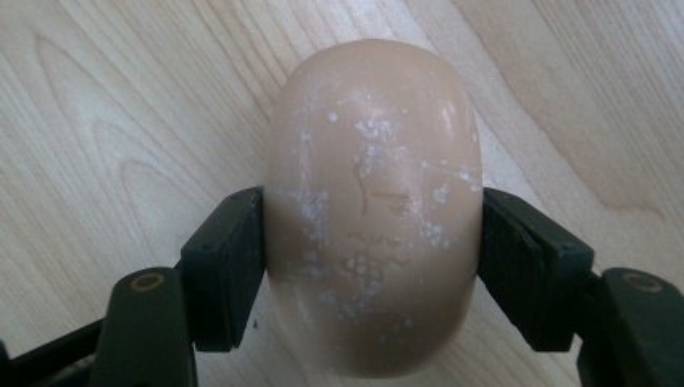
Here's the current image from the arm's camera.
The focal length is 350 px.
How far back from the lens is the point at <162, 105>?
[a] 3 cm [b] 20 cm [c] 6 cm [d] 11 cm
[d]
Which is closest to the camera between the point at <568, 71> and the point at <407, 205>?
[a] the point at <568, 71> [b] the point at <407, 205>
[b]
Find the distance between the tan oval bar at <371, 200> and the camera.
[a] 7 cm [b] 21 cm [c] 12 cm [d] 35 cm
[a]
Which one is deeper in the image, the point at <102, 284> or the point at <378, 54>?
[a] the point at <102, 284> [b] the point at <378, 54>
[a]
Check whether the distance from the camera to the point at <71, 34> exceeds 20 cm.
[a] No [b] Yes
[a]
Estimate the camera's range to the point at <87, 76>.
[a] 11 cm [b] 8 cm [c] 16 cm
[a]
